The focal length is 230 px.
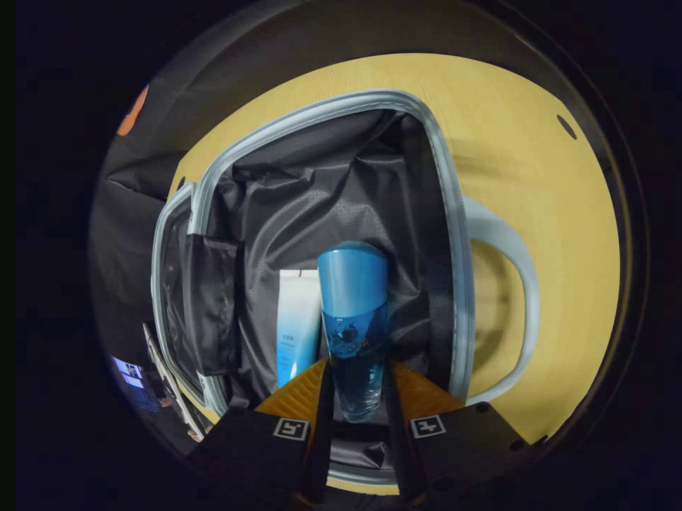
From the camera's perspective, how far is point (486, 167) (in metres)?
0.20

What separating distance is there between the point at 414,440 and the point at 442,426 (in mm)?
13

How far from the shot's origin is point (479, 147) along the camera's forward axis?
19.9cm

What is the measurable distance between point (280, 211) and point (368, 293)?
0.425 feet

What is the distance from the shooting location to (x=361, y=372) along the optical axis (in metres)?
0.11

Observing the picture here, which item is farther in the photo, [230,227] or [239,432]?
[230,227]

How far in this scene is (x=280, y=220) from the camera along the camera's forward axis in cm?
19.7

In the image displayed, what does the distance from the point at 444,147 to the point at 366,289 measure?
0.10 metres

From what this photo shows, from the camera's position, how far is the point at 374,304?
0.361 ft

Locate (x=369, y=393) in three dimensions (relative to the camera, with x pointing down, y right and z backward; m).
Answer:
(0.088, 0.016, -0.110)

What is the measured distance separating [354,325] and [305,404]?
0.160 ft

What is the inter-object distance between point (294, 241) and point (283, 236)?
0.01 metres

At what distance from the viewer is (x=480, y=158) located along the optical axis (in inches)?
7.80

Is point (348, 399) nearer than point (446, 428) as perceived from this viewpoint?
No

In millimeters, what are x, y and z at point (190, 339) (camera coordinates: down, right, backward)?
(88, -150, -179)

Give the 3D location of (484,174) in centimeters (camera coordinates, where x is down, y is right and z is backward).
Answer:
(-10.0, 14.5, -19.6)

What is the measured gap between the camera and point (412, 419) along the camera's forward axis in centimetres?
6.3

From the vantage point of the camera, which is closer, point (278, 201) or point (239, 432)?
point (239, 432)

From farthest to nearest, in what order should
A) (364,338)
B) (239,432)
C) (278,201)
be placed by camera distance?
(278,201) → (364,338) → (239,432)

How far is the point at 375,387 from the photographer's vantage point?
11.1 centimetres

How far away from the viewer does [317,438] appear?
56 mm

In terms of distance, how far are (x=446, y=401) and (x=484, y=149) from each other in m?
0.27

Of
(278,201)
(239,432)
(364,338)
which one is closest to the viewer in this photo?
(239,432)
